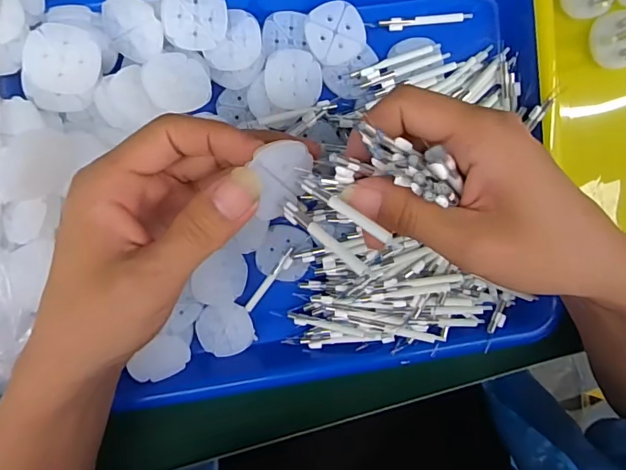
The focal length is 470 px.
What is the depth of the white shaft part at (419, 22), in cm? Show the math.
Endpoints: (376, 26), (471, 18)
True size ~ 6.1 cm
Apparent size = sqrt((471 - 376)**2 + (26 - 18)**2) = 95 px
Distance from the camera = focal length * true size / apparent size = 470 * 6.1 / 95 = 30.2 cm
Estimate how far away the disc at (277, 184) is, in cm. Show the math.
Endpoints: (280, 140), (280, 216)
True size ~ 3.3 cm
Apparent size = 216 - 140 = 76 px
Distance from the camera = focal length * true size / apparent size = 470 * 3.3 / 76 = 20.4 cm
